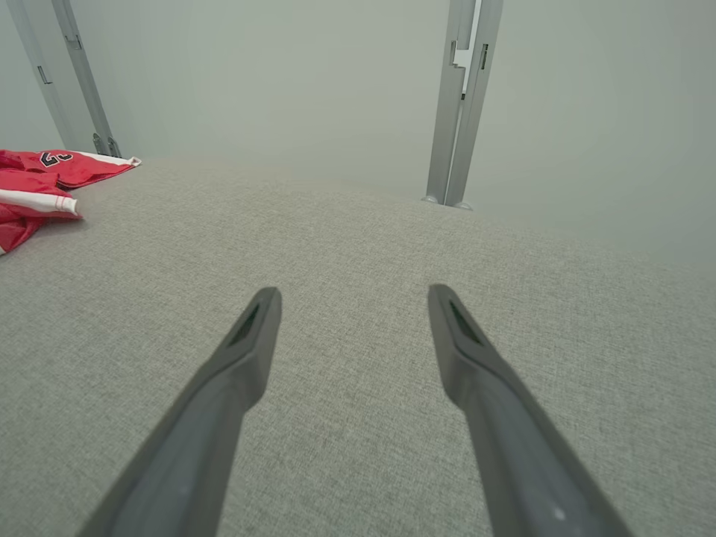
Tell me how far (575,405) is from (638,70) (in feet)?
1.739

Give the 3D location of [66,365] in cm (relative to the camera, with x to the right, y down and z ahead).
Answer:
(-18.1, 6.0, 21.7)

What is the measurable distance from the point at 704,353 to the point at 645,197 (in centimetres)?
43.9

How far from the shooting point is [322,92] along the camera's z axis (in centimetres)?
72.1

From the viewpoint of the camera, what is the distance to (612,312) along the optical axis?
10.22 inches

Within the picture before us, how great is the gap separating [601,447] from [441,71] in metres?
0.597

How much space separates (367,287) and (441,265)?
0.223 ft

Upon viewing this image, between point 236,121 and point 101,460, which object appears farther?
point 236,121

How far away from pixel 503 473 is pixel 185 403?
2.29 inches

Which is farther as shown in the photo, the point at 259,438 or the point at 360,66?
the point at 360,66

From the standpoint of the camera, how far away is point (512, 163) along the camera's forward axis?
2.094 ft

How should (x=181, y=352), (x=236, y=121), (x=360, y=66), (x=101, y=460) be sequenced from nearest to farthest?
(x=101, y=460)
(x=181, y=352)
(x=360, y=66)
(x=236, y=121)

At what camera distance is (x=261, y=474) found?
0.552 ft

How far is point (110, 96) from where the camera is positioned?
1003mm

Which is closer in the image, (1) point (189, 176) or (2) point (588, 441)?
(2) point (588, 441)

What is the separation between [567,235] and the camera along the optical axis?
1.195 ft

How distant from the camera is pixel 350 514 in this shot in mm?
156

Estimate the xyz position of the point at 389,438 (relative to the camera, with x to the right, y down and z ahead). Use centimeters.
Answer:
(1.6, 8.4, 18.2)

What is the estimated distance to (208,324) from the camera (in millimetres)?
242

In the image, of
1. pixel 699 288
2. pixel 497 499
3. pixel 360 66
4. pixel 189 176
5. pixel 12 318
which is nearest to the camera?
pixel 497 499

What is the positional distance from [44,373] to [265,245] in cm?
17.7

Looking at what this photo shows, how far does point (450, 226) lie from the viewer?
36.7 cm

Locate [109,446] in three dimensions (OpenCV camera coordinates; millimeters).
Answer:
(-127, 91, 179)
